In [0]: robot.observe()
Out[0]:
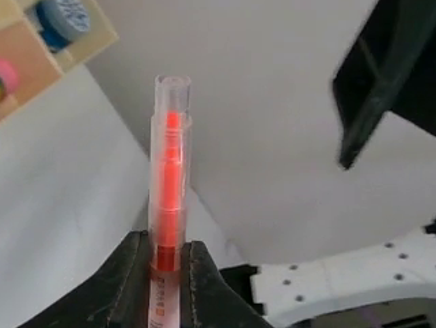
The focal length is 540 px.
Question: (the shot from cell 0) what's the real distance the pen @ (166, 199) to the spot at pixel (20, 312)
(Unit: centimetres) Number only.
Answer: 40.5

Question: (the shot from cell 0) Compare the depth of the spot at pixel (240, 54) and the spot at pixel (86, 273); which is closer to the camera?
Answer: spot at pixel (86, 273)

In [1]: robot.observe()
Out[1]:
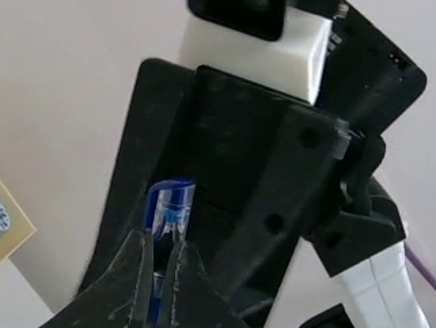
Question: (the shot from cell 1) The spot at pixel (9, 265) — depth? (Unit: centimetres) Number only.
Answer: 78.8

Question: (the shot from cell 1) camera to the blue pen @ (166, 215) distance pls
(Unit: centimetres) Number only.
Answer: 14.8

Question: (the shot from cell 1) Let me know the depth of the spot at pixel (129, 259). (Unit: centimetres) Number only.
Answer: 12.1

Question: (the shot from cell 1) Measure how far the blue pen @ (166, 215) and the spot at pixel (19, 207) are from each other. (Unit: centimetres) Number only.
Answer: 66.3

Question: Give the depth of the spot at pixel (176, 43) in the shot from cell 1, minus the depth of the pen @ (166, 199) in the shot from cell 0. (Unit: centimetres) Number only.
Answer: 64.8

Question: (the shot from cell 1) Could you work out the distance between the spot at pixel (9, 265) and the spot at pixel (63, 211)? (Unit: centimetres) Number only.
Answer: 11.6

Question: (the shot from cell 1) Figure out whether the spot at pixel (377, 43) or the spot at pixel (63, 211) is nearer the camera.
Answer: spot at pixel (377, 43)

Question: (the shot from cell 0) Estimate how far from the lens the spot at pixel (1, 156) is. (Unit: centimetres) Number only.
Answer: 53.5

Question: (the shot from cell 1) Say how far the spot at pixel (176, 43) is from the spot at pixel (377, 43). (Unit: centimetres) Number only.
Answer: 54.9

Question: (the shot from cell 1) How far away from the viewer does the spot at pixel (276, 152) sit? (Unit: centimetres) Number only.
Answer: 19.6

